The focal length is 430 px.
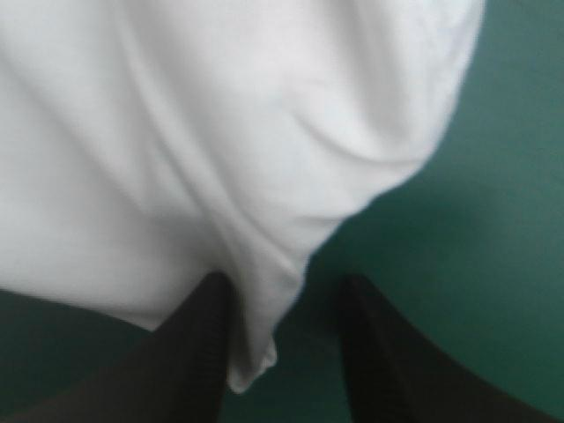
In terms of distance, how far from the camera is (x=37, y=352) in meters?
0.124

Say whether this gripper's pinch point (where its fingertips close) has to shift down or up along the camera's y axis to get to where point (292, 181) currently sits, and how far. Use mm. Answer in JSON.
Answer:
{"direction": "up", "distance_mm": 34}

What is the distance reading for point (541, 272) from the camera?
110 mm

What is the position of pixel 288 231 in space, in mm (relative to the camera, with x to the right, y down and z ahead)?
(2, 9, 97)

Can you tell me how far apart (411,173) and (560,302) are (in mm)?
54

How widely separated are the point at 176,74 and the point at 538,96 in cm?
7.8

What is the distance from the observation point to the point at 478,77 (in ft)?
0.311

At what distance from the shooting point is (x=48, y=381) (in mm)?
128

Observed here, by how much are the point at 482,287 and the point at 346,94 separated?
0.202 feet

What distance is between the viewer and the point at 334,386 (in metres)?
0.124

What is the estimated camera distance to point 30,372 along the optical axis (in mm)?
127

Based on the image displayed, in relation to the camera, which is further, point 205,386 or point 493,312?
point 493,312

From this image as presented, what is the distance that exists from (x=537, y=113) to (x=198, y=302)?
8.6cm

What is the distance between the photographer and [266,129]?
0.092 meters

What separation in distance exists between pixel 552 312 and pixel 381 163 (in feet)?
0.208

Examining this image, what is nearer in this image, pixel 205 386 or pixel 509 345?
pixel 205 386

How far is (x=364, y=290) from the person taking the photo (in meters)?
0.107

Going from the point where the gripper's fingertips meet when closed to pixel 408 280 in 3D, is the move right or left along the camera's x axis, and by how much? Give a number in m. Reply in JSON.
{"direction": "right", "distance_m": 0.031}

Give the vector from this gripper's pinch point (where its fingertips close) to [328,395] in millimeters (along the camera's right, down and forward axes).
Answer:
(12, 26, 3)

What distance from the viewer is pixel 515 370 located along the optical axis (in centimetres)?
12.0

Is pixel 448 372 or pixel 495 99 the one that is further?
pixel 495 99

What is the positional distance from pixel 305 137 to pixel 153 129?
33 millimetres

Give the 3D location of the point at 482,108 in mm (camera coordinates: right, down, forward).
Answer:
(44, -18, 97)

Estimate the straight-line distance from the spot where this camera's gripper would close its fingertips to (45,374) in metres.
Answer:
0.073

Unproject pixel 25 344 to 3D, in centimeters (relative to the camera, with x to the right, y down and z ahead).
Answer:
(-7.2, 4.3, 12.4)
